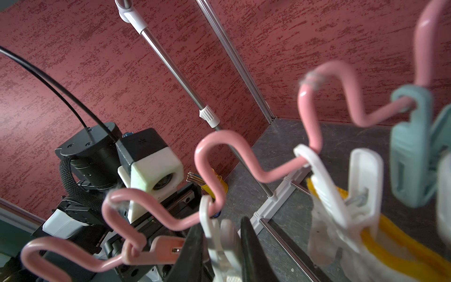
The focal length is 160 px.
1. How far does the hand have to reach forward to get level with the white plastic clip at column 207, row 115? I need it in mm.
About 301 mm, forward only.
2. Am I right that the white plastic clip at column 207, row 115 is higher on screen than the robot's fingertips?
Yes.
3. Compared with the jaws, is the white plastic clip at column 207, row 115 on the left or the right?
Should be left.
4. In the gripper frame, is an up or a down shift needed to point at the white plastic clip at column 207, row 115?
You'd move down.
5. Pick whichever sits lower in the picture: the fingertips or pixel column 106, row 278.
Pixel column 106, row 278 is lower in the picture.
